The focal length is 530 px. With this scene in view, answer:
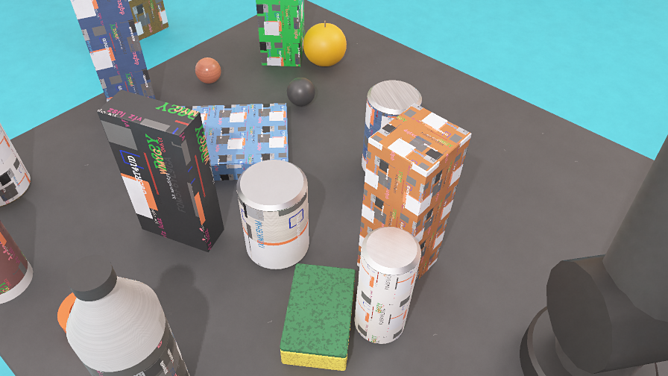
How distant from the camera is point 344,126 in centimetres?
78.8

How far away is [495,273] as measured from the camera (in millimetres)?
616

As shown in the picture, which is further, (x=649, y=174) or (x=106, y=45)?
(x=106, y=45)

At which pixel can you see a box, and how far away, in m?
(413, 178), 0.464 m

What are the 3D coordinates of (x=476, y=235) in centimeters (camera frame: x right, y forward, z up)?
(17.4, 65.4, -5.8)

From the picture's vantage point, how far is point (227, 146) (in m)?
0.71

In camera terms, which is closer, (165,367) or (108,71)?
(165,367)

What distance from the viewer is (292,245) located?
586mm

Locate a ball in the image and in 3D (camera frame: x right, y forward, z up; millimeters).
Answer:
(208,70), at (-194, 824, 181)

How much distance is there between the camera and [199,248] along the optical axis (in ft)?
2.06

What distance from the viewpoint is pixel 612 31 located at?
8.229 feet

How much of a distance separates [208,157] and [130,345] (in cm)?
22.3

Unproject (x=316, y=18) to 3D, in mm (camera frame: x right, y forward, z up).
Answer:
(-33, 998, 317)

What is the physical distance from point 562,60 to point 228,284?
217.1 cm

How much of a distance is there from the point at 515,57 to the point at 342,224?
195.4 cm

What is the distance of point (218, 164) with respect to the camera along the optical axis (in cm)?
68.8

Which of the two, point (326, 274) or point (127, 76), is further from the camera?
point (127, 76)

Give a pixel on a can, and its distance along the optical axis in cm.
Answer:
[385, 283], 46.8 cm

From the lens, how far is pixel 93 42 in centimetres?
69.3

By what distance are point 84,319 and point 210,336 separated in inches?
7.53
